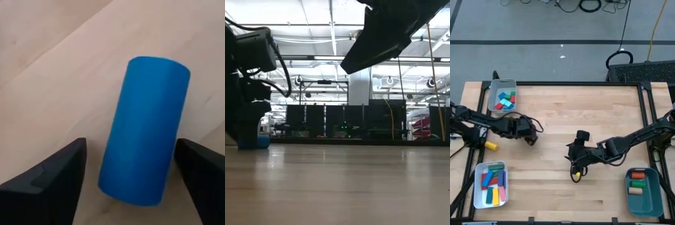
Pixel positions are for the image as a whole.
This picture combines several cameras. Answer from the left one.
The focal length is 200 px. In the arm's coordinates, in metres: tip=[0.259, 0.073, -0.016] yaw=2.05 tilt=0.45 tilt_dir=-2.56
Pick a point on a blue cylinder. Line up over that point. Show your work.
Blue cylinder: pixel (144, 128)
Spot straight below the gripper: (131, 150)
Error right in the image ≈ 0.004 m
Error up in the image ≈ 0.010 m
Image right, in the arm's axes = (cos(yaw), sin(yaw)) = (cos(2.05), sin(2.05)) = (-0.461, 0.887)
Image up, in the arm's axes = (-sin(yaw), cos(yaw)) = (-0.887, -0.461)
Move = error right × image right + error up × image up = 0.004 × (-0.461, 0.887) + 0.010 × (-0.887, -0.461) = (-0.011, -0.001) m
New position = tip + move = (0.259, 0.073) + (-0.011, -0.001) = (0.248, 0.072) m
Distance to move = √((-0.011)² + (-0.001)²) = 0.011 m
Lined up before moving (within 0.02 m)? 0.011 < 0.02, so yes
